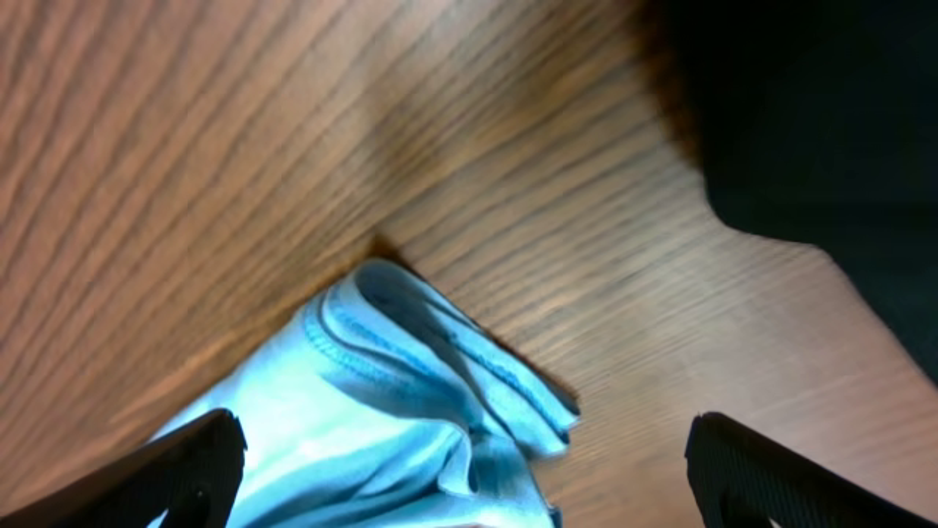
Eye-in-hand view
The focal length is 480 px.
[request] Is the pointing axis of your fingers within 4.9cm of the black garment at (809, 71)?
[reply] nope
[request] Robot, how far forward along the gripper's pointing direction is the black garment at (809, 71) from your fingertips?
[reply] about 3.7cm
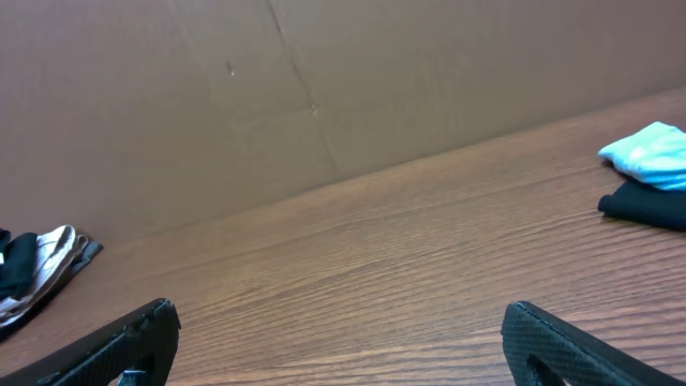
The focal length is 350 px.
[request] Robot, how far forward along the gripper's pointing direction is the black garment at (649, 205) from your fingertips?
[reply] about 21.7cm
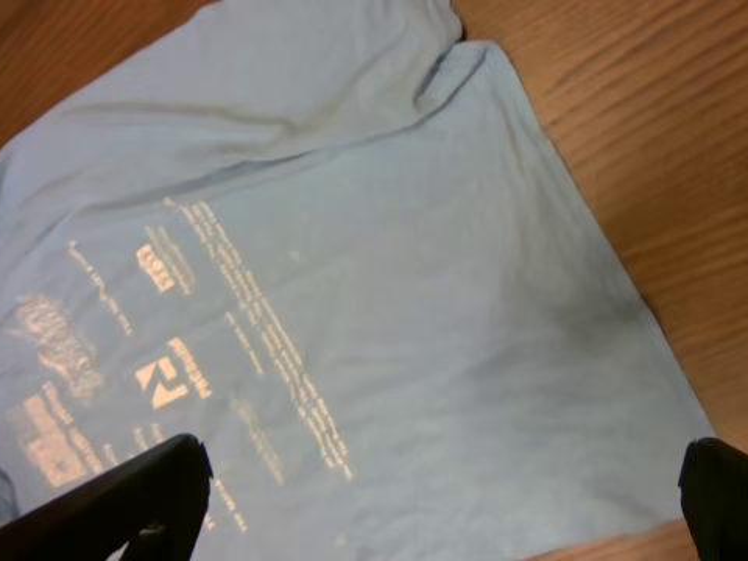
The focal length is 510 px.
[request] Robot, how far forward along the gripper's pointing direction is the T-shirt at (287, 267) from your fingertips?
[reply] about 27.8cm
